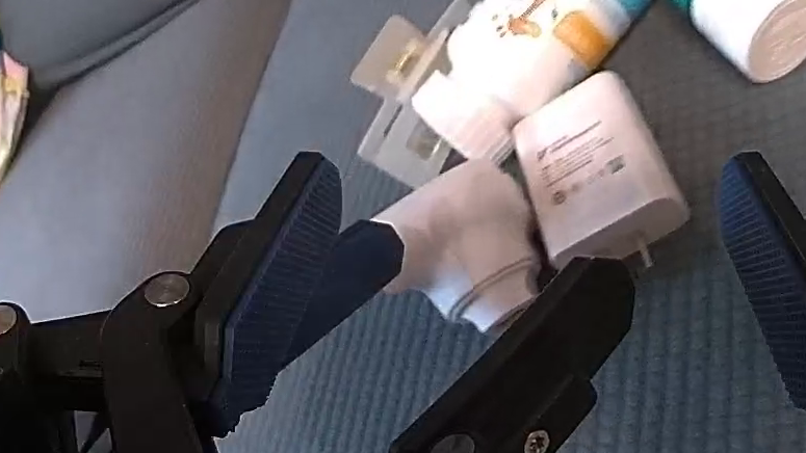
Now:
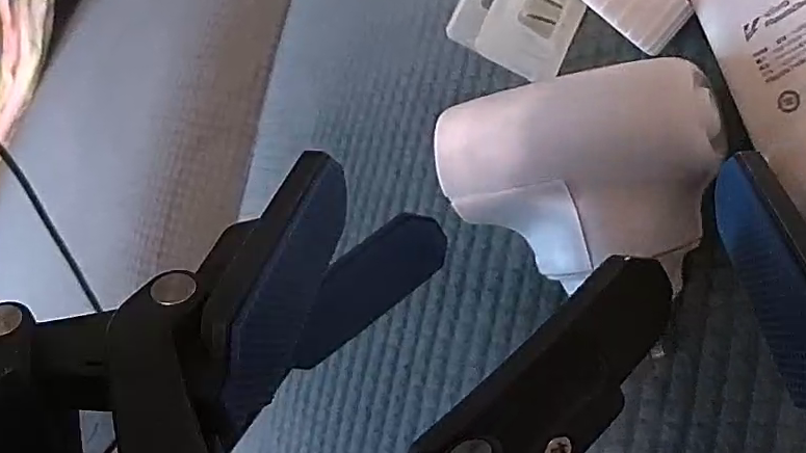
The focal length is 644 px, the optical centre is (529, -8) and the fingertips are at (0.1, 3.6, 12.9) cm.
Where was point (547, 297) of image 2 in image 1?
[459, 337]
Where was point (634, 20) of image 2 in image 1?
[472, 149]
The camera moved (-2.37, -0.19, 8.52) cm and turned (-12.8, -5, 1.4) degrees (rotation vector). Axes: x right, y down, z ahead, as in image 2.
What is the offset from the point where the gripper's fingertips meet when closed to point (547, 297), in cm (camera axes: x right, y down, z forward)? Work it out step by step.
Same point in image 1: (459, 337)
Lens distortion: too large to triangulate
Depth: about 15.4 cm
Right of the camera: about 0.5 cm
Down from the camera: about 7.9 cm
From the fingertips = (right, down, depth) - fingertips = (0.5, 7.9, 15.4) - (0.1, 3.6, 12.9) = (0.4, 4.3, 2.5) cm
Between the fingers? no
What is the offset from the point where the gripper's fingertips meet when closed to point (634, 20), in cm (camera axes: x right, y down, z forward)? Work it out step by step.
Same point in image 1: (472, 149)
Lens distortion: small
Corrected for the turn = (472, 149) rotated by (12.8, 5, -1.4) degrees = (531, 2)
Disparity in x = 531 - 634 = -103 px
Pixels from centre = 531 - 529 = 2 px
Depth = (focal length * move right - pixels from centre * move ahead) / disparity = (644 * (-2.37) - 2 * 8.52) / (-103) = (-1526.28 - 17.04) / (-103) = -1543.32 / (-103) = 15.0 cm
Right of the camera = (x - centre x) * depth / focal length = (634 - 529) * 15.0 / 644 = 2.4 cm
Down from the camera = (y - centre y) * depth / focal length = (20 - (-8)) * 15.0 / 644 = 0.7 cm
From the fingertips = (right, down, depth) - fingertips = (2.4, 0.7, 15.0) - (0.1, 3.6, 12.9) = (2.3, -2.9, 2.1) cm
Between the fingers? no
